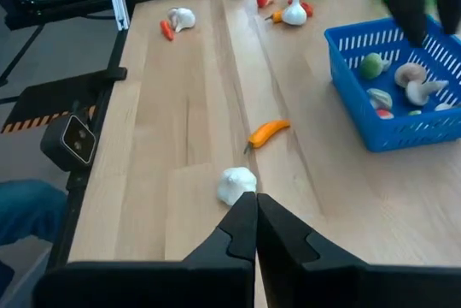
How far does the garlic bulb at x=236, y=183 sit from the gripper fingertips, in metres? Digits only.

0.132

